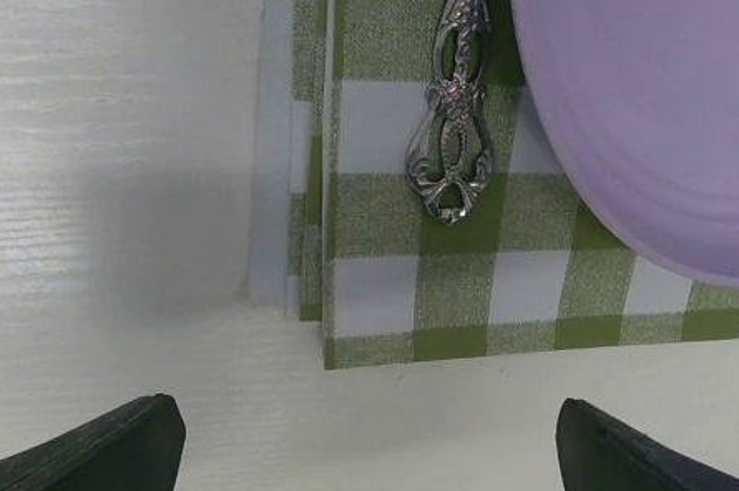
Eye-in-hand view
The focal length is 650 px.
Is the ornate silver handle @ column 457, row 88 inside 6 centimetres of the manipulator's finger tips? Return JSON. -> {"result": false}
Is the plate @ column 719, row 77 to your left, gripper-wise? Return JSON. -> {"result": false}
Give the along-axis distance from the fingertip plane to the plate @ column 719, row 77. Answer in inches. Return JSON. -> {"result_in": 3.6}
